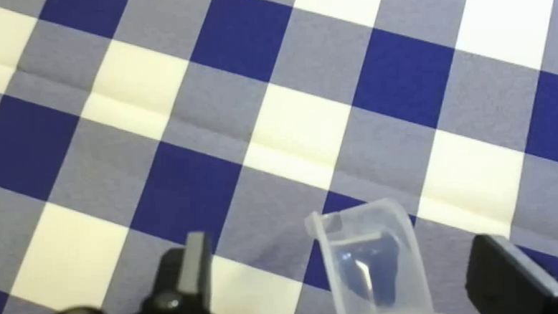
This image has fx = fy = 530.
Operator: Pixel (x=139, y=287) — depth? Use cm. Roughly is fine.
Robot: 22 cm.
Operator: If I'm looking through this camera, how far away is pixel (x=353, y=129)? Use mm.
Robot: 249 mm.
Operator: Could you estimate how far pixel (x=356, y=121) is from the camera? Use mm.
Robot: 251 mm.
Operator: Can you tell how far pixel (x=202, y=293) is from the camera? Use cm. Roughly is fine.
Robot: 12 cm.
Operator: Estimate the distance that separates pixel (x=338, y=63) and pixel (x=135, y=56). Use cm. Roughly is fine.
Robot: 10 cm.
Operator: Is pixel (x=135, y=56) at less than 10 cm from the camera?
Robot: No.
